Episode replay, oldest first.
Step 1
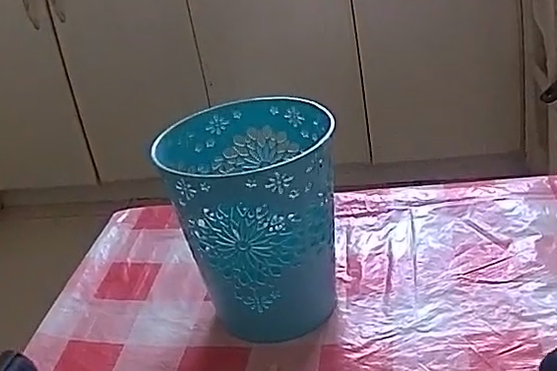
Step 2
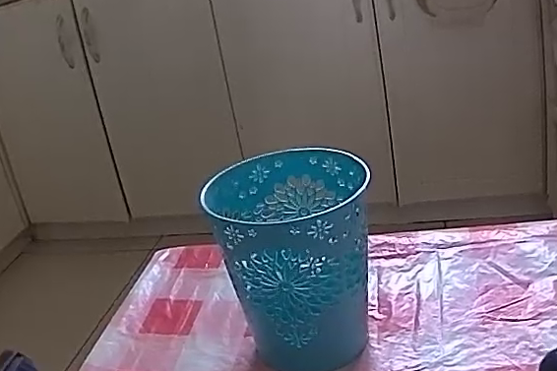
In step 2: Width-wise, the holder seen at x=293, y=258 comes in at 111 mm.
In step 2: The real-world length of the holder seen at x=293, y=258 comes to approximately 193 mm.
